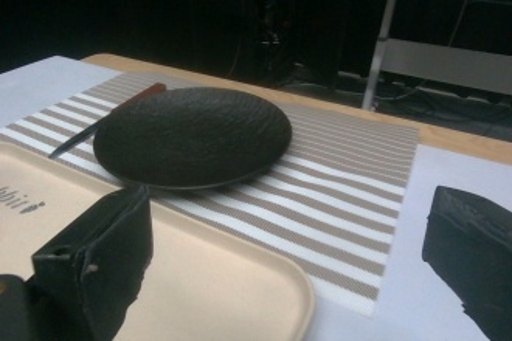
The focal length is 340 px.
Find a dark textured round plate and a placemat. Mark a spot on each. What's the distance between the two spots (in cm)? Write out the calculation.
Dark textured round plate: at (196, 137), depth ≈ 37.9 cm
Placemat: at (317, 210), depth ≈ 30.0 cm
Difference across the image ≈ 14.3 cm
Depth difference = 37.9 - 30.0 = 7.9 cm
Straight-line distance = √(difference across the image² + depth difference²) = √(14.3² + 7.9²) = 16.3 cm
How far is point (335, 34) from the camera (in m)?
1.592
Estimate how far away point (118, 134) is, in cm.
36.6
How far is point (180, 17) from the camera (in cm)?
149.3
